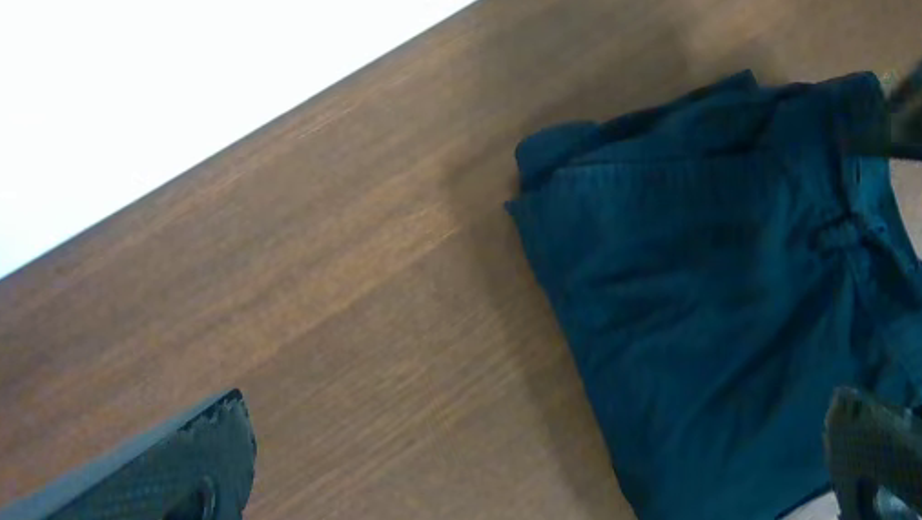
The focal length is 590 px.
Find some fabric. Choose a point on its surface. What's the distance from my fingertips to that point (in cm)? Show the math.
Where the fingertips would meet: at (537, 419), depth ≈ 9.5 cm
Fabric: at (746, 292), depth ≈ 39.3 cm
Forward = object depth − fingertip depth = 39.3 − 9.5 = 29.8 cm
Right of the fingertips ≈ 13.6 cm
Down from the fingertips ≈ 2.1 cm
Straight-line distance = √(forward² + right² + down²) = √(29.8² + 13.6² + 2.1²) = 32.8 cm
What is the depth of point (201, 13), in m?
0.322
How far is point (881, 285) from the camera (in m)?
0.394
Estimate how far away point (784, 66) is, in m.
0.453
